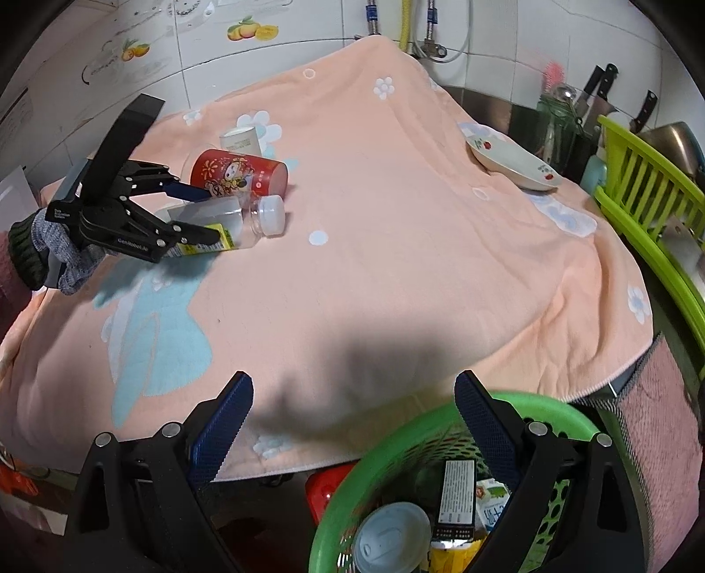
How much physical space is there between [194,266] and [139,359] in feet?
0.36

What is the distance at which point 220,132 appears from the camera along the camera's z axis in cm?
40.4

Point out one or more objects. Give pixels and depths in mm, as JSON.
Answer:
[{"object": "green basket", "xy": [391, 449], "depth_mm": 168}]

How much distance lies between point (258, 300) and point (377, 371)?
11.0cm

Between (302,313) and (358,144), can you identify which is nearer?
(302,313)

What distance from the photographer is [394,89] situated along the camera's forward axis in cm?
36.2

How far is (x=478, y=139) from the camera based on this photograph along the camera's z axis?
0.40 m

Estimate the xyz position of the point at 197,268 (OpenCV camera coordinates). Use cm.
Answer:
(-15.6, -3.2, 24.3)

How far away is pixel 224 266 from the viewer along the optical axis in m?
0.24

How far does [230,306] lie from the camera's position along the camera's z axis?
209 mm

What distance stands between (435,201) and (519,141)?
0.40 meters

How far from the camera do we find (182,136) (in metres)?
0.38

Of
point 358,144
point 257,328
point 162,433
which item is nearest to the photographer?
point 162,433

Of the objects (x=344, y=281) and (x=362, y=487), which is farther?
(x=344, y=281)

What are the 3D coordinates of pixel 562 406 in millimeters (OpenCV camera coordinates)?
(183, 93, 170)

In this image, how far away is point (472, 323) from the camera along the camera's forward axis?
18.6 centimetres

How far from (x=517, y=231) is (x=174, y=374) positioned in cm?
34.9

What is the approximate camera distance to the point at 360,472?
0.518ft
